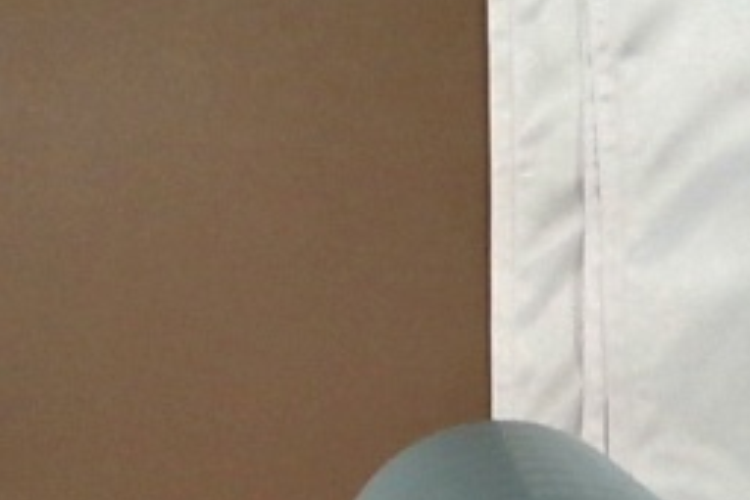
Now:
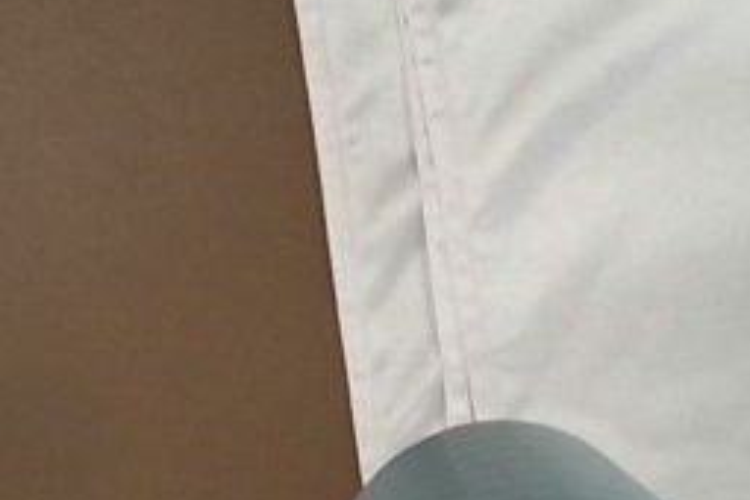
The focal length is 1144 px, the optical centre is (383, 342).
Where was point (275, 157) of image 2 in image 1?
[450, 172]
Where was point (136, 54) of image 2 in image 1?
[333, 62]
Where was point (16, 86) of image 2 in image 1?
[215, 80]
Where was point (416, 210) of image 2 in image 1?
[577, 236]
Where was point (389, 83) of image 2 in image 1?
[567, 115]
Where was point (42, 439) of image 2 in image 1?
[193, 417]
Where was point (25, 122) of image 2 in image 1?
[219, 114]
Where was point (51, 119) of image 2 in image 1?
[244, 114]
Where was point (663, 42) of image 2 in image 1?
out of view
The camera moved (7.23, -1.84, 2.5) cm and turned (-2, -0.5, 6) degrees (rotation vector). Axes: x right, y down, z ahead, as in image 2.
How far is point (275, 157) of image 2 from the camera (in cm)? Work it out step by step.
In image 1: (450, 172)
Lens distortion: small
Without the rotation = (450, 172) rotated by (2, 0.5, -6) degrees = (440, 124)
Shift in x = 440 − 275 = 165 px
Pixels from centre = 440 − 383 = 57 px
Depth = (focal length × move right − pixels from centre × move ahead) / shift = (1144 × 7.23 − 57 × 2.5) / 165 = (8271.12 − 142.5) / 165 = 8128.62 / 165 = 49.3 cm
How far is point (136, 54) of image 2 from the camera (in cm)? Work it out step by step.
In image 1: (333, 62)
Lens distortion: small
Without the rotation = (333, 62) rotated by (2, 0.5, -6) degrees = (311, 26)
Shift in x = 311 − 136 = 175 px
Pixels from centre = 311 − 383 = -72 px
Depth = (focal length × move right − pixels from centre × move ahead) / shift = (1144 × 7.23 − (-72) × 2.5) / 175 = (8271.12 − (-180)) / 175 = 8451.12 / 175 = 48.3 cm
